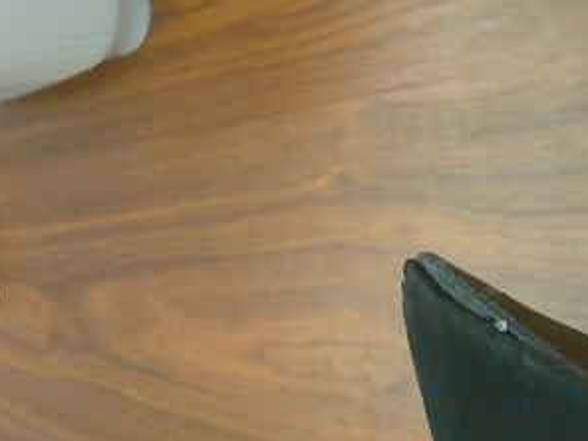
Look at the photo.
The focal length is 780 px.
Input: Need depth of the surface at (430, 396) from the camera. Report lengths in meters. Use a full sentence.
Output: From where the picture was taken, the surface at (430, 396) is about 0.136m away.
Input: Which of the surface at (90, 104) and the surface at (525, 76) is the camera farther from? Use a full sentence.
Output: Between the surface at (90, 104) and the surface at (525, 76), the more distant from the lens is the surface at (90, 104).
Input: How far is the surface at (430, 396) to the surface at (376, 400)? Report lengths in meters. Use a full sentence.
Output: From the surface at (430, 396) to the surface at (376, 400) it is 0.189m.
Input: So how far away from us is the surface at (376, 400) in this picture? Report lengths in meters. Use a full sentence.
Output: In camera coordinates, the surface at (376, 400) has a depth of 0.320m.
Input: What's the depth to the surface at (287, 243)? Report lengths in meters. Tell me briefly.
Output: The surface at (287, 243) is at a depth of 0.342m.
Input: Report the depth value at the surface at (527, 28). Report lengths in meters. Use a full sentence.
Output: Seen from the camera, the surface at (527, 28) lies at a depth of 0.256m.
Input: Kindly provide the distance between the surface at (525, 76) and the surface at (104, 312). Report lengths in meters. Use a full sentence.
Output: The real-world distance between the surface at (525, 76) and the surface at (104, 312) is approximately 0.283m.
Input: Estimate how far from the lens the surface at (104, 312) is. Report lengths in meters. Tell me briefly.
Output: Measured from the camera, the surface at (104, 312) is 0.449m away.
